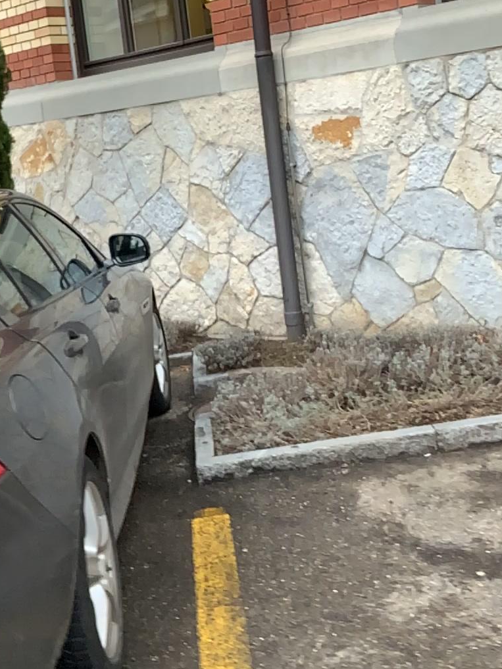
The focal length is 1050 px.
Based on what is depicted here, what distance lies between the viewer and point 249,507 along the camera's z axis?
4140mm

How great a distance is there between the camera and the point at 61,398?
2729 millimetres

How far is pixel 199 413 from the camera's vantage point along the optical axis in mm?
4836

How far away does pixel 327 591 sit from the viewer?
332 centimetres

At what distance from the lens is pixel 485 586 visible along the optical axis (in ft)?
10.5

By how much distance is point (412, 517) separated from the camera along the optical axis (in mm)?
3799

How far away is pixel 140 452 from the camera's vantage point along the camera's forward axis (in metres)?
4.84

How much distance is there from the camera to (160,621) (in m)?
3.24

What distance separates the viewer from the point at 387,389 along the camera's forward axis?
16.0ft
